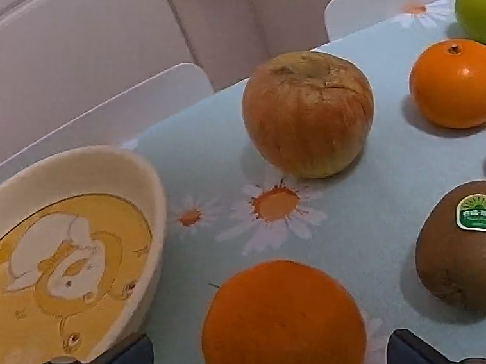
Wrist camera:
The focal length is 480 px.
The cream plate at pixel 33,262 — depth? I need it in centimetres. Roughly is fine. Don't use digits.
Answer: Twenty-eight centimetres.
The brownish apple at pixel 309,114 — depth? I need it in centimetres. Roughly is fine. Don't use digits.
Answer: Twenty-two centimetres.
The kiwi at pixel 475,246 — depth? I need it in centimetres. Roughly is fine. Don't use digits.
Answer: Seventeen centimetres.
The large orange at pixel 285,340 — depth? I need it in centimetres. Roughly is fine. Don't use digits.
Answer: Sixteen centimetres.
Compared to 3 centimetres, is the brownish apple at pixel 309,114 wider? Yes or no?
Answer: Yes.
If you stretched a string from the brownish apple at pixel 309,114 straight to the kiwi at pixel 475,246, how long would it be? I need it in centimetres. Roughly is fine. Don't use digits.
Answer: Ten centimetres.
